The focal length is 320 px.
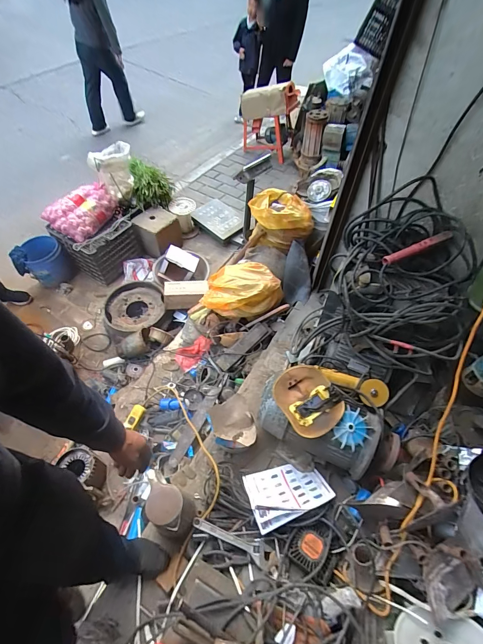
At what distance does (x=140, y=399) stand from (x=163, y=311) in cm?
64.8

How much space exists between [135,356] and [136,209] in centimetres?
135.6

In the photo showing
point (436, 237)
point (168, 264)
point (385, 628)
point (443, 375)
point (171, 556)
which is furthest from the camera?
point (168, 264)

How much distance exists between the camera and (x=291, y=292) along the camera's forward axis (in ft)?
6.309

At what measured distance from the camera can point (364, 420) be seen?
1.161 metres

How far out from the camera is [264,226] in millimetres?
1844

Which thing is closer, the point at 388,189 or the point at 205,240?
the point at 388,189

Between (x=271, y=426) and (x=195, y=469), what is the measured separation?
367 millimetres

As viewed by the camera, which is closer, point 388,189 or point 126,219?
point 388,189

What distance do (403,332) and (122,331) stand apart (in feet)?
5.326

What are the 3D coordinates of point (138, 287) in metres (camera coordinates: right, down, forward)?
(-0.758, -0.257, 2.346)

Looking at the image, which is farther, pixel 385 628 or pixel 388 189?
pixel 388 189

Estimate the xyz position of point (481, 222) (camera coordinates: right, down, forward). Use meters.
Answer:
(0.905, -0.375, 1.206)

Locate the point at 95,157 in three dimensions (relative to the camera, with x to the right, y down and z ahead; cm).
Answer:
(-108.3, -122.6, 237.5)

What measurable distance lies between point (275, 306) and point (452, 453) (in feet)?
3.171

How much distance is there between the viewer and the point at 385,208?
1.321 meters

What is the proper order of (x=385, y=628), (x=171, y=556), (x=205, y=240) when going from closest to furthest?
(x=385, y=628), (x=171, y=556), (x=205, y=240)

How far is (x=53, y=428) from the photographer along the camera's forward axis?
1.683ft

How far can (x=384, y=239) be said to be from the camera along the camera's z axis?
128.9 centimetres

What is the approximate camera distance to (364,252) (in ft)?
4.240

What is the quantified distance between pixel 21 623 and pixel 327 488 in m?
0.934

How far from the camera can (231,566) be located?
3.612ft

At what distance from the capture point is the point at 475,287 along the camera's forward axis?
1.148 metres
